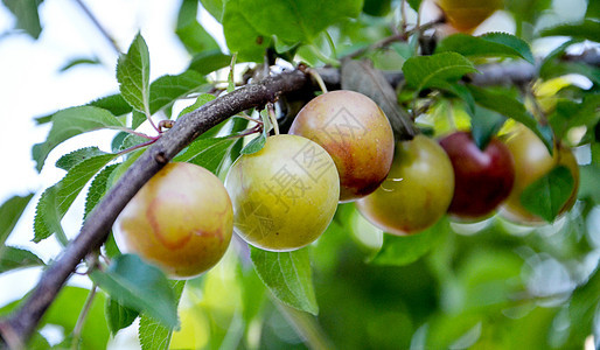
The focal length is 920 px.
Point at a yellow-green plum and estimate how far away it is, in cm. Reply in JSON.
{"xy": [178, 221], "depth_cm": 26.4}
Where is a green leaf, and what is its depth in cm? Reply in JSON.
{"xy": [487, 46], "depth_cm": 34.2}
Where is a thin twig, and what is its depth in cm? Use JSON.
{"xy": [392, 40], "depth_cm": 38.1}
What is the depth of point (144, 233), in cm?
26.3
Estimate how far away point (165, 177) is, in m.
0.265
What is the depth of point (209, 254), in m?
0.269
